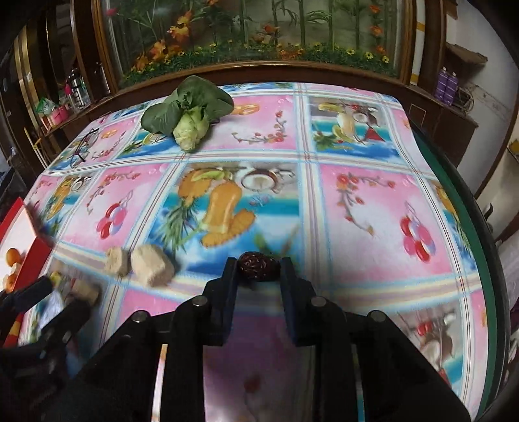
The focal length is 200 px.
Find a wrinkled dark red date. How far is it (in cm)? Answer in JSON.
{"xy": [258, 267], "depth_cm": 11.6}
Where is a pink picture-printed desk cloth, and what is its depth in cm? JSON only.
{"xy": [319, 176], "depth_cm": 18.0}
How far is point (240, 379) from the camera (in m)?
0.081
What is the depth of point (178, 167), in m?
0.202
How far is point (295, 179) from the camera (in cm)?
17.9
